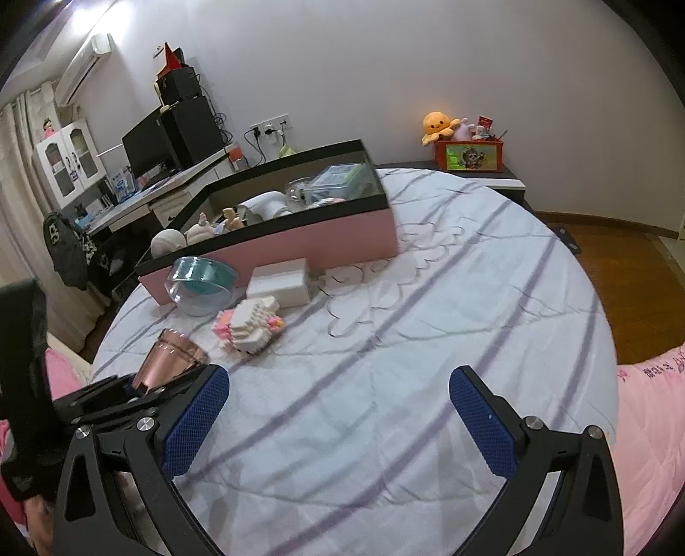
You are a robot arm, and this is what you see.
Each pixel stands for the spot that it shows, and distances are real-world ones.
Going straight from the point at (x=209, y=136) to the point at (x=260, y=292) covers 142.6 cm.
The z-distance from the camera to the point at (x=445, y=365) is 14.1 cm.
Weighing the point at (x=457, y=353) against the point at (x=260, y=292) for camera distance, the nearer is the point at (x=457, y=353).
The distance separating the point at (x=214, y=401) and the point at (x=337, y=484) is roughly 7.4 cm.
